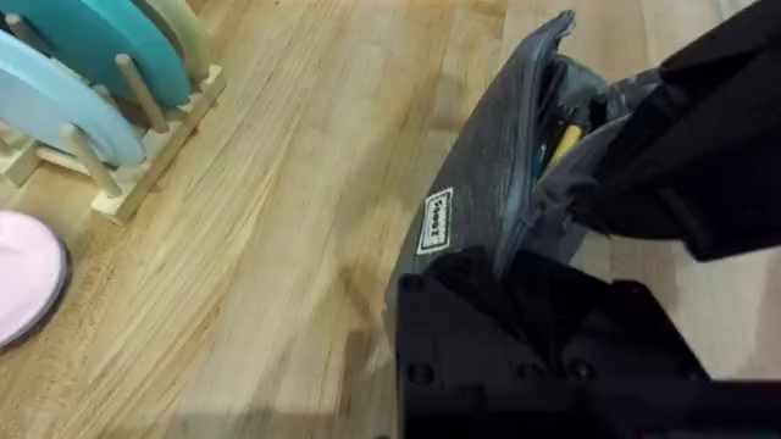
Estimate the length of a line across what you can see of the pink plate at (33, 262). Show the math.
True span ≈ 5.8 cm
Edge pixels: (33, 218), (33, 326)
Span in the image = 326 - 218 = 108 px
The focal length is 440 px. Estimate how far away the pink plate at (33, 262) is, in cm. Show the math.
Depth = focal length * true span / span in the image = 440 * 5.8 / 108 = 23.6 cm
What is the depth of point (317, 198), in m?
0.286
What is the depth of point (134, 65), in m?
0.232
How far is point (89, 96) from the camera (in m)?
0.190
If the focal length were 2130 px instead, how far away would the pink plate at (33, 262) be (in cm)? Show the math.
Depth = focal length * true span / span in the image = 2130 * 5.8 / 108 = 114.4 cm
